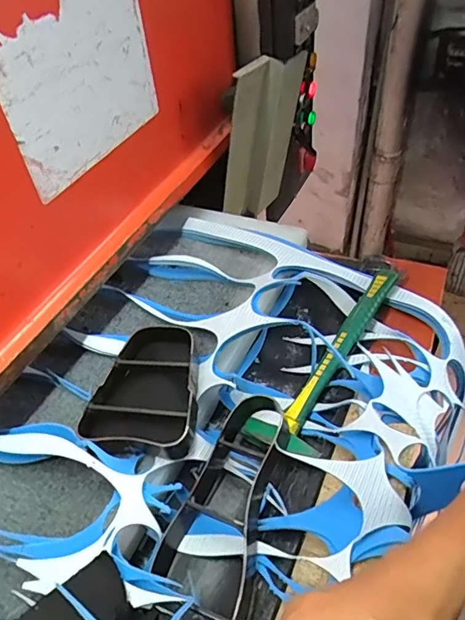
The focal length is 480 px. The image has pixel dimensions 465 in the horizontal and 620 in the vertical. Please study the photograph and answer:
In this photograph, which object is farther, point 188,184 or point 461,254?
point 461,254

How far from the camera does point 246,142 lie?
0.805 meters

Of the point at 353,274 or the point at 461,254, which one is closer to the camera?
the point at 353,274

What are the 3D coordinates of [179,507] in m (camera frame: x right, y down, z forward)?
(-0.053, 0.198, 0.479)

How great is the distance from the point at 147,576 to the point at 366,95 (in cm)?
154.5

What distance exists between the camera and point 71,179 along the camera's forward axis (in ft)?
1.747

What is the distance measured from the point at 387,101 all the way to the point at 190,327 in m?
1.297

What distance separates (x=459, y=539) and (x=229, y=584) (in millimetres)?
238

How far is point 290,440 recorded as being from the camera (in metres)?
0.500

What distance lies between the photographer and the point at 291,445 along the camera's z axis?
49.7cm

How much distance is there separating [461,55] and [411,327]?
46.04 inches

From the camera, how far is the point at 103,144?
1.870 ft

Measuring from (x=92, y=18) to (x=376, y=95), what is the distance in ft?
4.157

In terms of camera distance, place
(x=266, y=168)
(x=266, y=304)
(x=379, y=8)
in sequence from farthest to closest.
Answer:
1. (x=379, y=8)
2. (x=266, y=168)
3. (x=266, y=304)

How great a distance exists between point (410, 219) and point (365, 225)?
205mm

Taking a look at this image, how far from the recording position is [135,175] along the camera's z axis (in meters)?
0.703

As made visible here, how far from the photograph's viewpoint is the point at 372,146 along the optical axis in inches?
67.65

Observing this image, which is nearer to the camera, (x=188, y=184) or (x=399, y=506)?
(x=399, y=506)

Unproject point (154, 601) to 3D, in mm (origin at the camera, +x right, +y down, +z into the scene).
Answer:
(-65, 240, 392)

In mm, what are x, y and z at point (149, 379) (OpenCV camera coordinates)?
(-95, 80, 544)

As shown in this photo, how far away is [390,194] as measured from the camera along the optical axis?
1.973m

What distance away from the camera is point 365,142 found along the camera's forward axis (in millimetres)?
1711

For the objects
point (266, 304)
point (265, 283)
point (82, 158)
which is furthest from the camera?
point (266, 304)
